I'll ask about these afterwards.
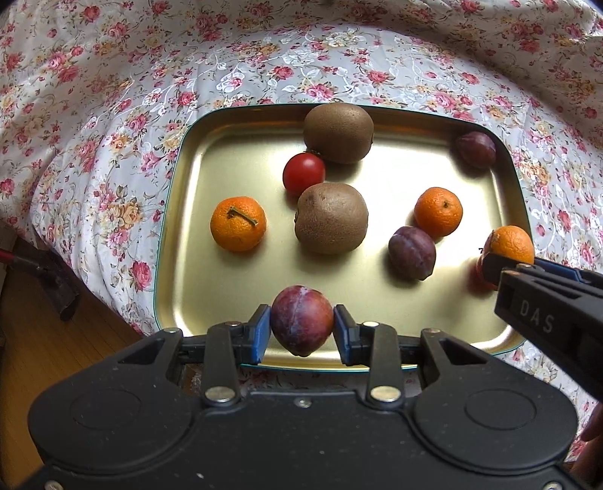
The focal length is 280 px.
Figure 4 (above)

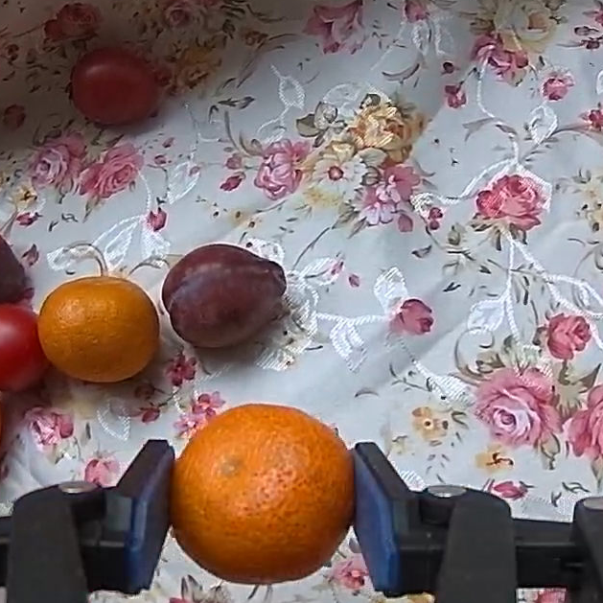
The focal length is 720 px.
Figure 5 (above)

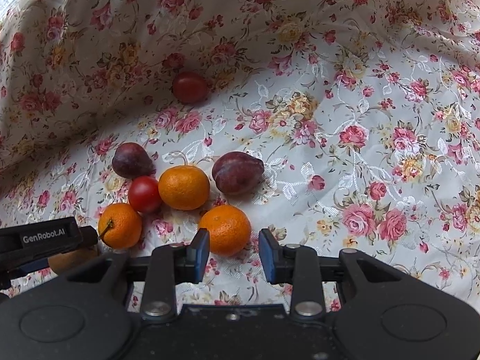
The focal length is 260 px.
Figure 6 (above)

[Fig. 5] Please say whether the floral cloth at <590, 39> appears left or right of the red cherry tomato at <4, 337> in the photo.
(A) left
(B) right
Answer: (B)
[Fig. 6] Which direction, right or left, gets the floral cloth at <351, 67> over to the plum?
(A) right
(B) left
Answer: (B)
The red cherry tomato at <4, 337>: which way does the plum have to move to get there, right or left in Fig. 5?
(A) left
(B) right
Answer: (A)
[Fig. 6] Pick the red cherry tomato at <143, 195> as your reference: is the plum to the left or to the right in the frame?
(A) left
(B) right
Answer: (B)
